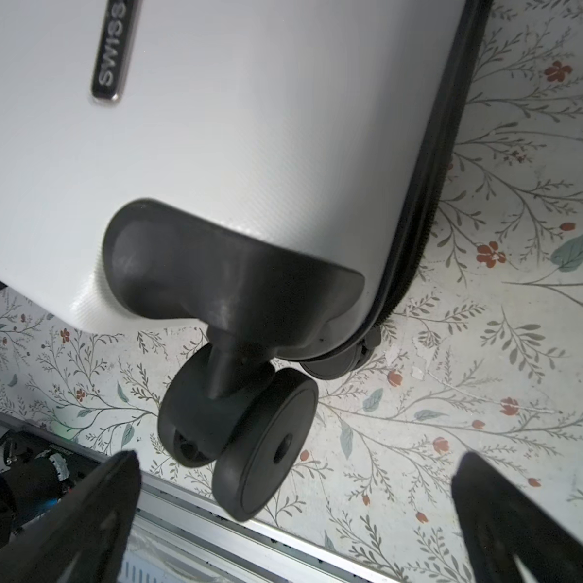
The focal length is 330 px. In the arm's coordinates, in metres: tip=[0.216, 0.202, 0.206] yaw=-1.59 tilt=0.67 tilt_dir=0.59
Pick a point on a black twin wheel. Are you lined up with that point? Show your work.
Black twin wheel: at (247, 430)
Where the gripper would land if it went straight down: (391, 363)
Error right in the picture ≈ -0.020 m
Error up in the picture ≈ 0.006 m (as if seen from straight overhead; perspective puts the point's pixel below the landing spot)
Picture right, in the arm's axes = (cos(yaw), sin(yaw)) = (cos(-1.59), sin(-1.59)) = (-0.019, -1.000)
Picture up, in the arm's axes = (-sin(yaw), cos(yaw)) = (1.000, -0.019)
Move = error right × picture right + error up × picture up = -0.020 × (-0.019, -1.000) + 0.006 × (1.000, -0.019) = (0.006, 0.020) m
New position = tip + move = (0.216, 0.202) + (0.006, 0.020) = (0.222, 0.222) m
Length of the move = √(0.006² + 0.020²) = 0.021 m
Lined up (within 0.02 m)? 0.021 ≥ 0.02, so no
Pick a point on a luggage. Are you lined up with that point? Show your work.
Luggage: at (166, 161)
Where the gripper would land if it went straight down: (391, 363)
Error right in the picture ≈ -0.035 m
Error up in the picture ≈ 0.085 m
Picture right, in the arm's axes = (cos(yaw), sin(yaw)) = (cos(-1.59), sin(-1.59)) = (-0.019, -1.000)
Picture up, in the arm's axes = (-sin(yaw), cos(yaw)) = (1.000, -0.019)
Move = error right × picture right + error up × picture up = -0.035 × (-0.019, -1.000) + 0.085 × (1.000, -0.019) = (0.086, 0.033) m
New position = tip + move = (0.216, 0.202) + (0.086, 0.033) = (0.302, 0.235) m
Length of the move = √(0.086² + 0.033²) = 0.092 m
Lined up (within 0.02 m)? 0.092 ≥ 0.02, so no
